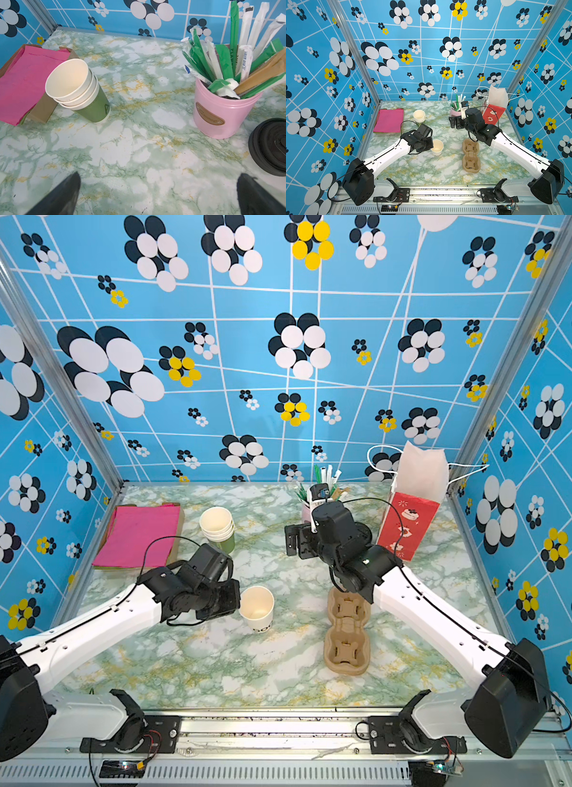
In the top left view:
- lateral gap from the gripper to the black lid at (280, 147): Right by 8.8 in
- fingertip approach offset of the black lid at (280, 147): 6.1 in
